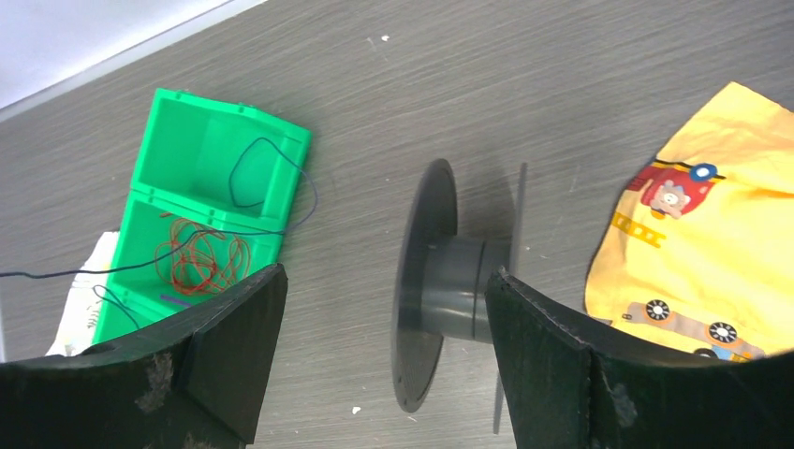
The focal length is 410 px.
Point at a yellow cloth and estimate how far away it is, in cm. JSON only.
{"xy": [690, 278], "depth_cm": 33.2}
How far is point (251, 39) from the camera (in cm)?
51.6
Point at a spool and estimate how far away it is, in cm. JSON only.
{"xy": [450, 261], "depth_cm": 29.2}
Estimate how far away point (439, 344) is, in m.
0.365
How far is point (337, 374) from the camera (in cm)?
46.1
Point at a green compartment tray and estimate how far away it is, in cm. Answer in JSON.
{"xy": [232, 182], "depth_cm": 51.3}
